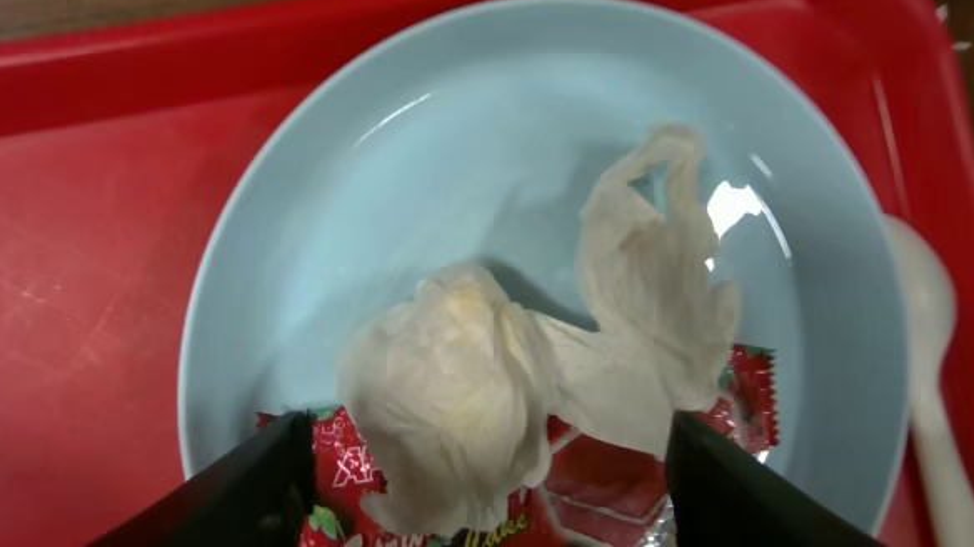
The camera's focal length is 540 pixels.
Which side of the jaws is the white spoon @ (963, 506) on in the picture, left or right?
right
In the frame, are the jaws right or left of the pale blue plate @ (429, 165)?
right
To get to the pale blue plate @ (429, 165), what vertical direction in the photo does the white spoon @ (963, 506) need to move in?
up
Quick check: if the gripper pushes 10 cm straight ahead, do the fingertips go beyond the pale blue plate @ (429, 165)? Answer yes or no.
yes
